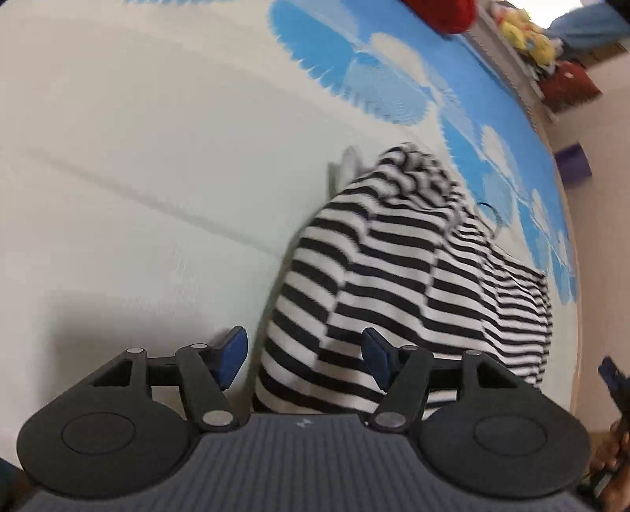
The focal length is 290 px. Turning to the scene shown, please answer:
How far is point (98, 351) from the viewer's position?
0.445 ft

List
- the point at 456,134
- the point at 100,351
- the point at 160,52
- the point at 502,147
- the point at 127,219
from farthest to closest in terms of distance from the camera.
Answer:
the point at 502,147, the point at 456,134, the point at 160,52, the point at 127,219, the point at 100,351

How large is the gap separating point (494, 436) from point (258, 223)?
190 mm

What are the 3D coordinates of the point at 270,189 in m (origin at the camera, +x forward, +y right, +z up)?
(0.218, -0.028, 0.055)

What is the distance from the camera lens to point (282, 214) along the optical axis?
218 millimetres

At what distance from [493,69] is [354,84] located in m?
1.044

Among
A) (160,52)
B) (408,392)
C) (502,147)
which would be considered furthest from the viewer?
(502,147)

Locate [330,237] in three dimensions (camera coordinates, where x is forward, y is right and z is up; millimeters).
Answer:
(185, 15, 16)

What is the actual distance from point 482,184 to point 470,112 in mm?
207

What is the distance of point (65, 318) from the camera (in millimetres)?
129

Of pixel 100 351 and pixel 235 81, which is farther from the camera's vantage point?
pixel 235 81

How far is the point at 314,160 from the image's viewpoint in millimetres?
246

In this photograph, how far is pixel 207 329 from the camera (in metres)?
0.174

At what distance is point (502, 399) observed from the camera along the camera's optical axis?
0.191ft

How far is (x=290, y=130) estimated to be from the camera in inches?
9.47

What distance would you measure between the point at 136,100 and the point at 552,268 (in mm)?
952

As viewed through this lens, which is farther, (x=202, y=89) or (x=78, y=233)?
(x=202, y=89)

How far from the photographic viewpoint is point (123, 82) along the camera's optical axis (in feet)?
0.558

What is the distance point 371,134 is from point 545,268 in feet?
2.049

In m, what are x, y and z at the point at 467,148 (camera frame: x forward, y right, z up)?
(0.439, 0.285, 0.203)

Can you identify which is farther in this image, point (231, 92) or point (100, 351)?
point (231, 92)

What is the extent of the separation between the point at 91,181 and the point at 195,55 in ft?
0.504

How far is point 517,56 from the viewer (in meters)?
0.866
